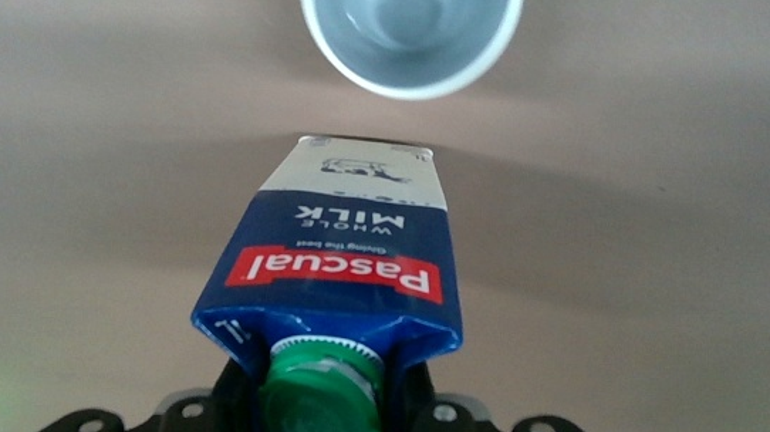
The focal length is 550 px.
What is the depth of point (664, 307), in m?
0.34
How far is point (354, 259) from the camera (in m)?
0.15
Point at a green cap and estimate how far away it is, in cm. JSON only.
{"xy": [324, 380], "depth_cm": 12.0}
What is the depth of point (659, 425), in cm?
37.6
